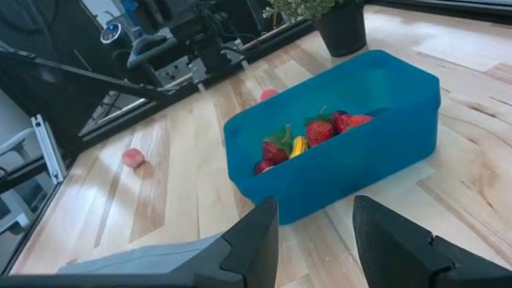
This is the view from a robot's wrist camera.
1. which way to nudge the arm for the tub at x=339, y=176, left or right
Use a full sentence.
With respect to the fingers, the tub at x=339, y=176 is located on the right.
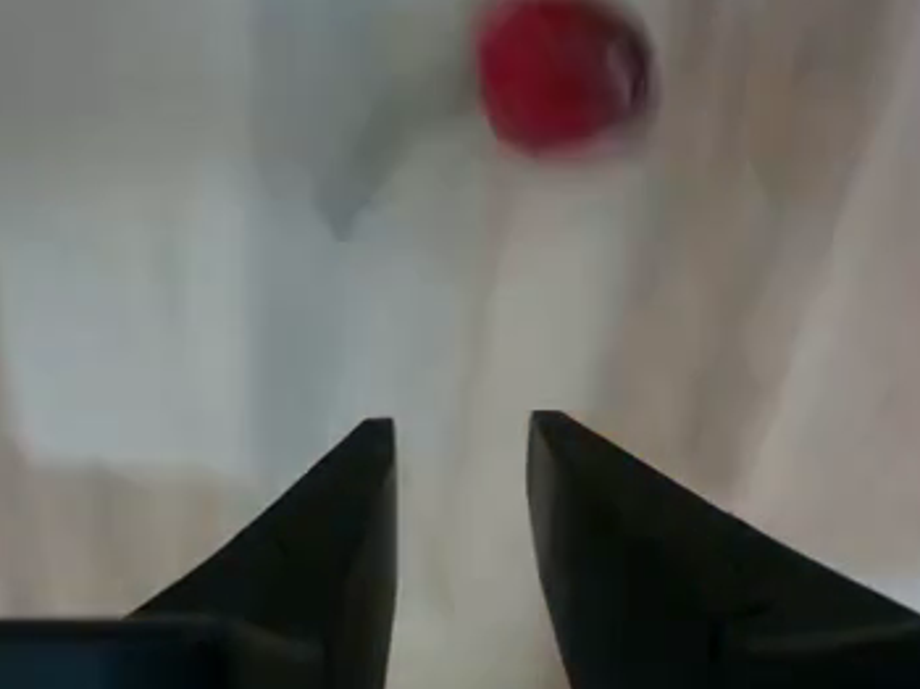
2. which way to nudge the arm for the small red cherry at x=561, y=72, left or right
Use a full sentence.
With respect to the fingers, the small red cherry at x=561, y=72 is located on the right.
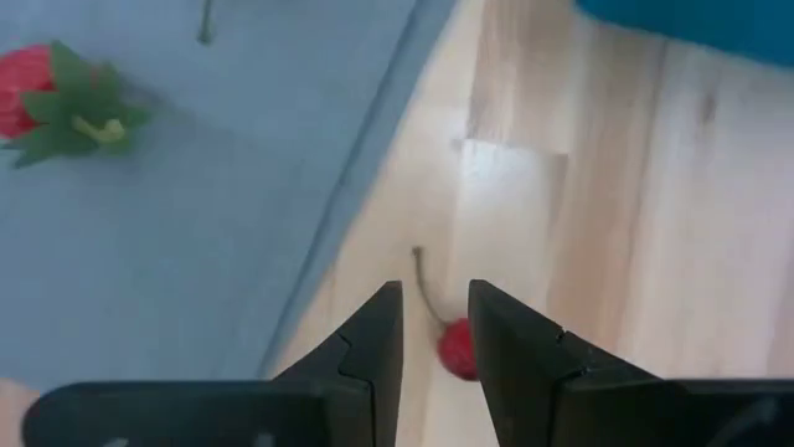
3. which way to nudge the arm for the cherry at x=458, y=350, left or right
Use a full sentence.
With respect to the fingers, the cherry at x=458, y=350 is located on the right.
